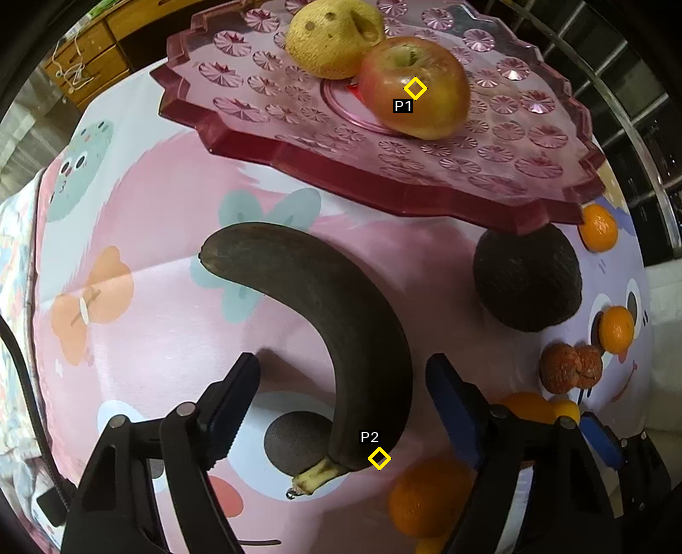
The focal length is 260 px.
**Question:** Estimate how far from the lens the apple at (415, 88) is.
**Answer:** ~95 mm

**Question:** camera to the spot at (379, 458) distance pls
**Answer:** ~103 mm

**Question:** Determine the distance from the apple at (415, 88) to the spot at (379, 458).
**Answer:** ~176 mm

